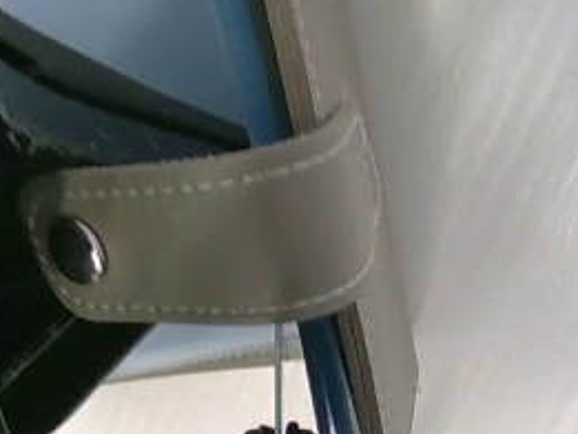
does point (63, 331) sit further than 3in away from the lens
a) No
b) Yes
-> b)
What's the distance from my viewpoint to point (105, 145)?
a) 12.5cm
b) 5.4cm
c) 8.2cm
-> a)
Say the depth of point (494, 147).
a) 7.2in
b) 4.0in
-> a)
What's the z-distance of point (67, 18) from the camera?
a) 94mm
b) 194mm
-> b)
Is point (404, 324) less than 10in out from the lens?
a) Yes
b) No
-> a)
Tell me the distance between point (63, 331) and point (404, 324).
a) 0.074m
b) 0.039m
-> a)
